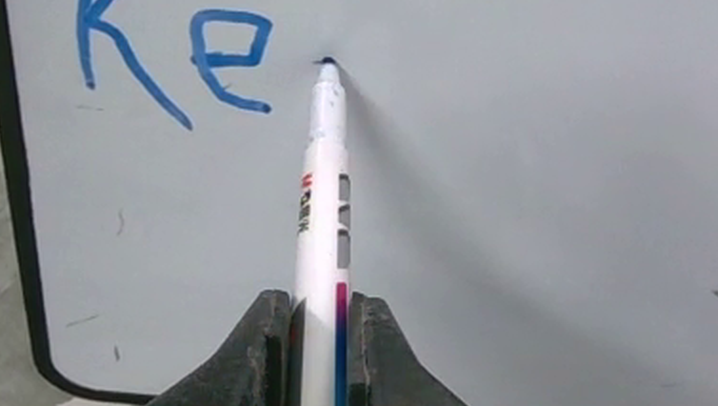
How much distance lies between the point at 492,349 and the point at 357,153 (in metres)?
0.091

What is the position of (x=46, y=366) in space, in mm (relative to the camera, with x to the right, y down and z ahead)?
(-103, 54, 271)

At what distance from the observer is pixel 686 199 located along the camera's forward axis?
22.8 cm

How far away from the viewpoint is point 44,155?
0.218 m

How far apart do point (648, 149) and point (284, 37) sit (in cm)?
9.9

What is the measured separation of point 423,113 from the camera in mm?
209

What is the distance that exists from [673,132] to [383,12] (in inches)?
3.26

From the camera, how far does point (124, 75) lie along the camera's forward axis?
0.202m

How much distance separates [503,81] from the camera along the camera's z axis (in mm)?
203

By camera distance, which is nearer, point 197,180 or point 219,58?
point 219,58

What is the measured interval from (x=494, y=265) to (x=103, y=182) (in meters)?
0.114

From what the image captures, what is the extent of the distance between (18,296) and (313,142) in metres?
0.184

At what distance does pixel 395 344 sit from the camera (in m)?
0.118

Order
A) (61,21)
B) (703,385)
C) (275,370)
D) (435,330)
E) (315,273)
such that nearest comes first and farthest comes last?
(275,370)
(315,273)
(61,21)
(435,330)
(703,385)

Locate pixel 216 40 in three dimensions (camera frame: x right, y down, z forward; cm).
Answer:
(-3.4, -3.8, 19.5)

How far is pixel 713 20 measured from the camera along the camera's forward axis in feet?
0.628

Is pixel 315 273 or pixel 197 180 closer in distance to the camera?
pixel 315 273

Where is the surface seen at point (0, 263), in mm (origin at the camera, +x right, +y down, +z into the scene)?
(-134, 23, 308)

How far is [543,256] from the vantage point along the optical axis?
243mm

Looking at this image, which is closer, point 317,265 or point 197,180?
point 317,265

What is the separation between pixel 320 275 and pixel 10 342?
0.203 m

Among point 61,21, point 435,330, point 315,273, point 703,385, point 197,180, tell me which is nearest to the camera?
point 315,273

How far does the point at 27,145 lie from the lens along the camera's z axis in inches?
8.50
